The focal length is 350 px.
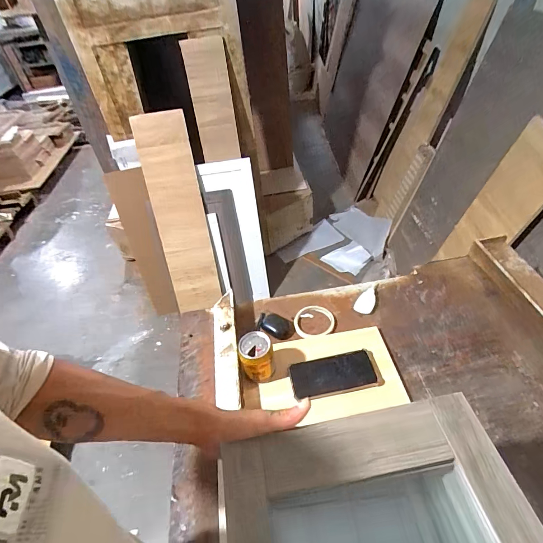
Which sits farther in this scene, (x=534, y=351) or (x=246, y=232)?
(x=246, y=232)

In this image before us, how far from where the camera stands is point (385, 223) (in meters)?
2.284

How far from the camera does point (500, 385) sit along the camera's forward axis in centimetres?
65.3

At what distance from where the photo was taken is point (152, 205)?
161.2cm

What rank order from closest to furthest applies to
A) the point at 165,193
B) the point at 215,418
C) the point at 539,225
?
the point at 215,418
the point at 539,225
the point at 165,193

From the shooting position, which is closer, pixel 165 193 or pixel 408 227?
pixel 165 193

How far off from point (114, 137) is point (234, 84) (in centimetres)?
58.1

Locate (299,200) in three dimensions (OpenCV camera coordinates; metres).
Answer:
(0.163, -0.416, 2.033)

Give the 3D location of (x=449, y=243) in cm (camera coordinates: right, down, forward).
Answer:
(75.8, -12.1, 147.6)

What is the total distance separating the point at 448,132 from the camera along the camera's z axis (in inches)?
67.14

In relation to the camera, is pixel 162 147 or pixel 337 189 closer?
pixel 162 147

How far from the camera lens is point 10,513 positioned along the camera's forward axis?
0.204 meters

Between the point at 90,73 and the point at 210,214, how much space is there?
725 millimetres

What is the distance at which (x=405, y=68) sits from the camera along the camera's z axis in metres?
2.158

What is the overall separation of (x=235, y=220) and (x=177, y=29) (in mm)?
791

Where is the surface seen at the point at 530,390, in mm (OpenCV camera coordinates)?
(480, 220, 642)

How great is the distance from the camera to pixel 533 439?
58.2 centimetres

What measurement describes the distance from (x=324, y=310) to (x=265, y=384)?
0.225 meters

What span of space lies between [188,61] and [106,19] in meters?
0.310

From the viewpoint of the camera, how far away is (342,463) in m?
0.375

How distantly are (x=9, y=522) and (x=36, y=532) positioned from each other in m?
0.028

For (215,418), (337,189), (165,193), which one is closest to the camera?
(215,418)

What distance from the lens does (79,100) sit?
1.553 m
